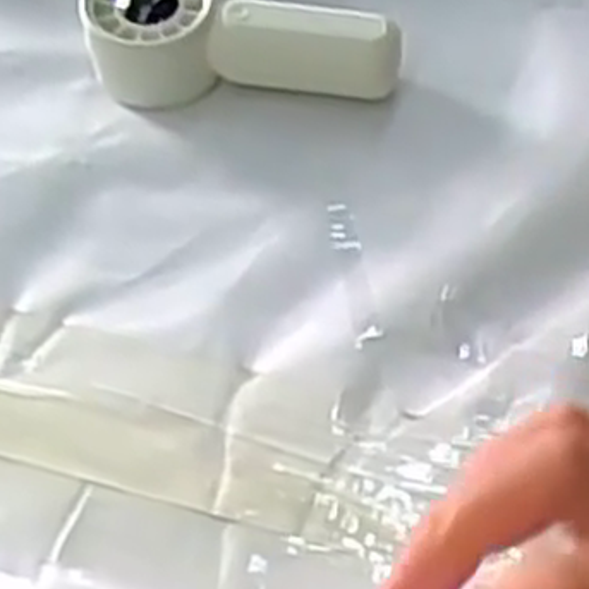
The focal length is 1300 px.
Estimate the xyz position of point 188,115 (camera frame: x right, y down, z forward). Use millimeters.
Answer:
(-38, -64, 474)

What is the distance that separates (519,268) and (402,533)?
3.90 inches

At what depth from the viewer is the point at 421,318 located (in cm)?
40.3

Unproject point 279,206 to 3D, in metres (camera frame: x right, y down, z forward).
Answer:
(-0.005, -0.030, 0.442)

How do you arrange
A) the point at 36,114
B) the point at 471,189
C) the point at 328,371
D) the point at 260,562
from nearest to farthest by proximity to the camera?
the point at 260,562, the point at 328,371, the point at 471,189, the point at 36,114

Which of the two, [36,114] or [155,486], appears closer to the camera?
[155,486]

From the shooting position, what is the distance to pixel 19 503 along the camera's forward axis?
14.91 inches

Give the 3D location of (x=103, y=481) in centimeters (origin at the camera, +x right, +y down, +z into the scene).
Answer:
(-5.4, 5.3, 38.1)

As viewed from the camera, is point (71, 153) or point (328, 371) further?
point (71, 153)

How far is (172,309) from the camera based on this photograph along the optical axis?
0.418m

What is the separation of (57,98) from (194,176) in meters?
0.070

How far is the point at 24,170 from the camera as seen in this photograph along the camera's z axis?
460mm

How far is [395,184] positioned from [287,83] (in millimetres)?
58

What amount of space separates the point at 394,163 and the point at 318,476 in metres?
0.128

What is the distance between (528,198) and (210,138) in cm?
11.6

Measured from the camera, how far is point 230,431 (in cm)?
38.5

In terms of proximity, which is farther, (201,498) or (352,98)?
(352,98)

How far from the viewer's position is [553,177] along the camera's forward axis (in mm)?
429

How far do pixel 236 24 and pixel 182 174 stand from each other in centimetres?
5.7

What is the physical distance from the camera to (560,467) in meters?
0.272

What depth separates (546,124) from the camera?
44.8 cm

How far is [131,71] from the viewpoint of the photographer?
1.552 feet

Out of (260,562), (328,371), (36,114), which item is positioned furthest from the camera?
(36,114)
